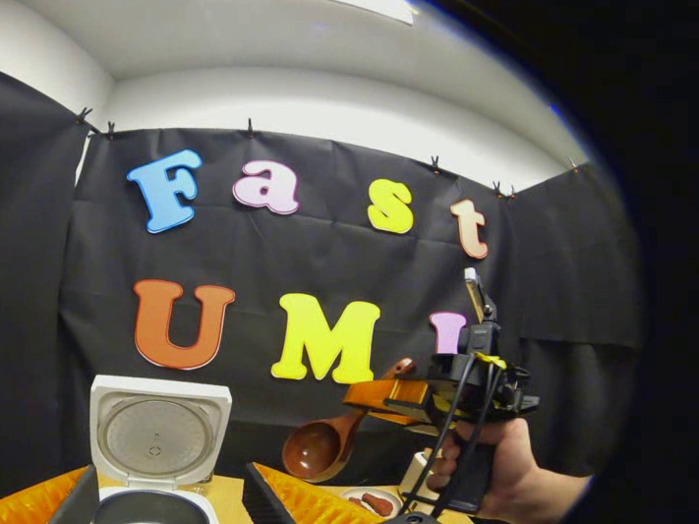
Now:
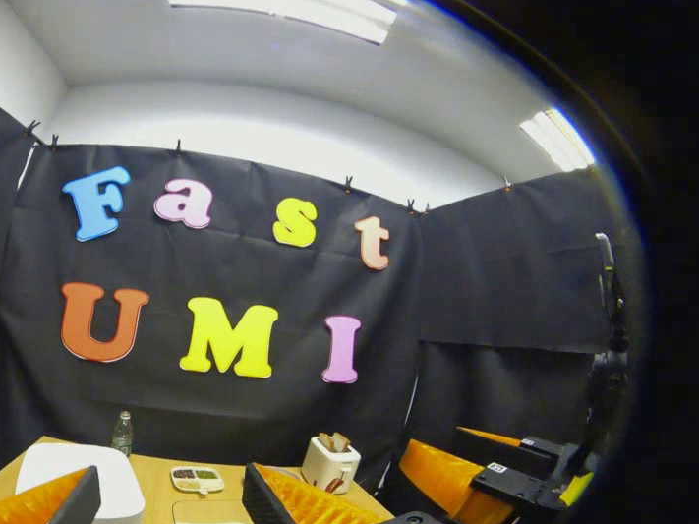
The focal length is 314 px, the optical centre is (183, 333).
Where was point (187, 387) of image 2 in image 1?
[280, 398]
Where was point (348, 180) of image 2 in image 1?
[434, 160]
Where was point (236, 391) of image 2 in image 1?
[335, 401]
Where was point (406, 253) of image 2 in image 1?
[502, 240]
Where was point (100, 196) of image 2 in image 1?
[170, 182]
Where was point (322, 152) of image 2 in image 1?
[397, 133]
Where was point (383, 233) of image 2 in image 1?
[479, 218]
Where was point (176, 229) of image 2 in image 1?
[261, 216]
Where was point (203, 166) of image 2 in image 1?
[280, 147]
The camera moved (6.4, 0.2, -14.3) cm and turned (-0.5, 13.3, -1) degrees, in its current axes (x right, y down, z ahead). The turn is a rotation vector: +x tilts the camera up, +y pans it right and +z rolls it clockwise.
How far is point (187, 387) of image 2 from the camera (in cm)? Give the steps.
Same point in image 1: (280, 398)
Lens distortion: too large to triangulate
Depth: about 106.7 cm
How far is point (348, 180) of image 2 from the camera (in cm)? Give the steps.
Same point in image 1: (434, 160)
Lens distortion: too large to triangulate
Depth: about 109.1 cm
